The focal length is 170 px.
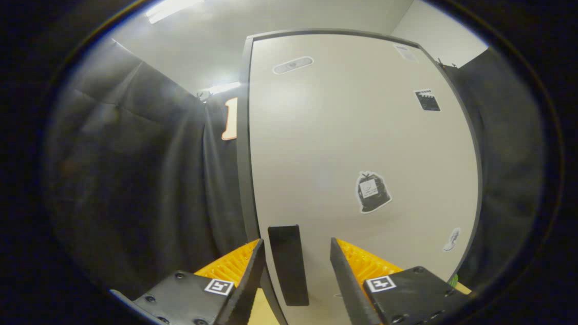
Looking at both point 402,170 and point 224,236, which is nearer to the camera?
point 402,170

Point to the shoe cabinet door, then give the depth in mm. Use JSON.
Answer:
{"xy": [362, 151], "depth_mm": 167}

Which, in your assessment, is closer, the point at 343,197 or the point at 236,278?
the point at 236,278

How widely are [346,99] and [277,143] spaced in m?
0.100

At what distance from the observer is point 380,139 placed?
164 millimetres

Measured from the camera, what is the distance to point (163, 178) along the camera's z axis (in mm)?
604

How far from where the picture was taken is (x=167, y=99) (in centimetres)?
63.5

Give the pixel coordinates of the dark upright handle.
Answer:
(288, 264)

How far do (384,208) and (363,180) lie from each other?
43mm

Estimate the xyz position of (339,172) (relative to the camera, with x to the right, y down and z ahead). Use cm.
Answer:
(5.3, 1.2, 16.8)

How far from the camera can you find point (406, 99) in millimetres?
163

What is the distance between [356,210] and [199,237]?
2.706 feet

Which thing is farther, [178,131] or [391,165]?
[178,131]

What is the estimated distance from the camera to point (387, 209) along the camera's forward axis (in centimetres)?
15.2

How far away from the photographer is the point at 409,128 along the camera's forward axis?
0.159 m

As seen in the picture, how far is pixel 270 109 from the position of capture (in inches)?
7.63

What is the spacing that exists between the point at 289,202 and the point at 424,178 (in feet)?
0.529

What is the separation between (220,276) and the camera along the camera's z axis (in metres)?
0.070

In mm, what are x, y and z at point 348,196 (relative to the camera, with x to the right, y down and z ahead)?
(61, 40, 163)
